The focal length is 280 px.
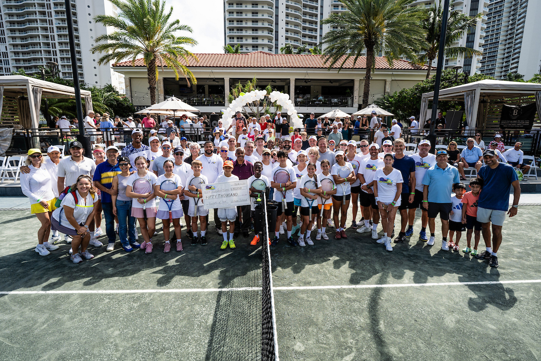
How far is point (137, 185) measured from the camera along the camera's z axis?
5672 millimetres

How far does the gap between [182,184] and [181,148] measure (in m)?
0.95

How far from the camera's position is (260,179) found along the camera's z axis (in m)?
6.08

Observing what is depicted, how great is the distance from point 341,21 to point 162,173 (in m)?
22.0

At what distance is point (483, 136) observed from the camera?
1575cm

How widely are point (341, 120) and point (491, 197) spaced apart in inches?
895

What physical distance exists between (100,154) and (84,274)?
2.56 meters

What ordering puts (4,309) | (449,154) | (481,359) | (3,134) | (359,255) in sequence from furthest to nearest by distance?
(3,134) > (449,154) > (359,255) > (4,309) > (481,359)

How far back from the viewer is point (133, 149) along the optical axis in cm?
723

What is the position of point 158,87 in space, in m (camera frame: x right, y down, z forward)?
(-13.20, -10.92, 32.91)

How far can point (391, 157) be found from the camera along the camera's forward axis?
5.97 metres

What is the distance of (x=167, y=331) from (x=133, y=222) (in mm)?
3145

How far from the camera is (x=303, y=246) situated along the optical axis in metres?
6.31

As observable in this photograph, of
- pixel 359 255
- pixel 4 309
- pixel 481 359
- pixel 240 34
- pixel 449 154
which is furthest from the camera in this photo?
pixel 240 34

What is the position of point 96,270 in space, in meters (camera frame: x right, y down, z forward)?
(-3.27, 1.69, 5.28)

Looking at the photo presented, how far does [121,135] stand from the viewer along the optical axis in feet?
53.7

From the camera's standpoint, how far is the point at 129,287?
15.4 ft

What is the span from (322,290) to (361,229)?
3.04m

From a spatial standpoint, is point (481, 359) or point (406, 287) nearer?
point (481, 359)

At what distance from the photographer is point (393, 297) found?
443cm

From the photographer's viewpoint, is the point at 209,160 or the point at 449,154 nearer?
the point at 209,160

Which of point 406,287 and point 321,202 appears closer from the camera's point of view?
point 406,287

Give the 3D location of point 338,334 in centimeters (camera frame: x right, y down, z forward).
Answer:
(89, 201, 366)
